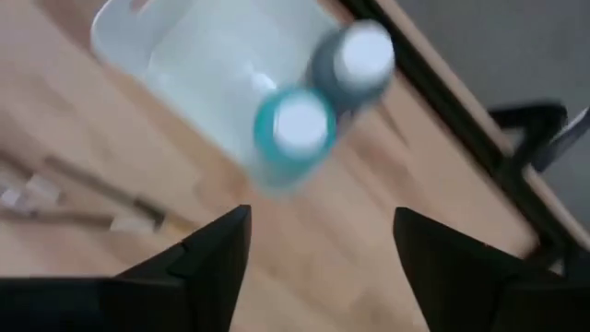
Q1. Depth-wise, how much farther is pixel (83, 240) than pixel (532, 299)? (in cm) No need to be exact.
A1. 25 cm

Q2. Is pixel (385, 303) out past 60 cm from the camera?
A2. Nope

Q3. how far is the dark bottle @ (355, 56) from the teal paint bottle @ (294, 129) in real life
(in cm) No need to be exact.
A3. 5 cm

Q4. Could you check which is nearer to the camera, pixel (291, 239) or the teal paint bottle @ (294, 129)?
A4. The teal paint bottle @ (294, 129)

Q5. For the log: distance between pixel (385, 303) and pixel (96, 198)? (in cm) No need to be exact.
A5. 33 cm

